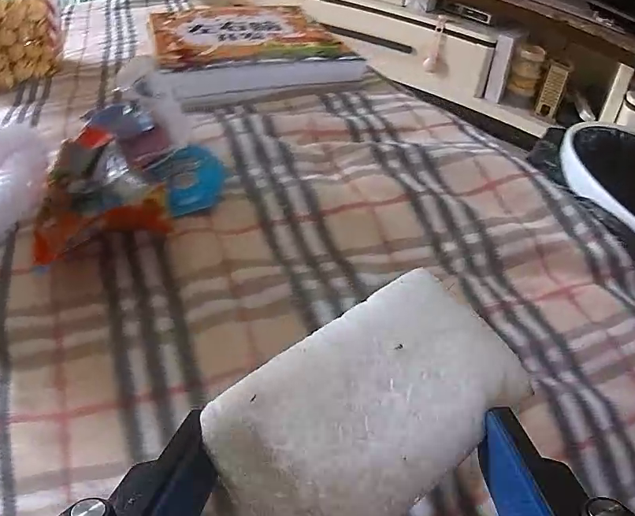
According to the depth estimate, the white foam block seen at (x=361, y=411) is 10.7 cm from the camera.
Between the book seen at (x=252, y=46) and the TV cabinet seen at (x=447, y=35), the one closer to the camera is the book.
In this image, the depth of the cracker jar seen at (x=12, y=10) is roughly 31.7 cm.
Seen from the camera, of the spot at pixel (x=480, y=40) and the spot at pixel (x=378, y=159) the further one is the spot at pixel (x=480, y=40).
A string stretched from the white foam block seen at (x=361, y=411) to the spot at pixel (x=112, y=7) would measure 63.4 cm.
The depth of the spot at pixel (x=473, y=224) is 24.3 cm.
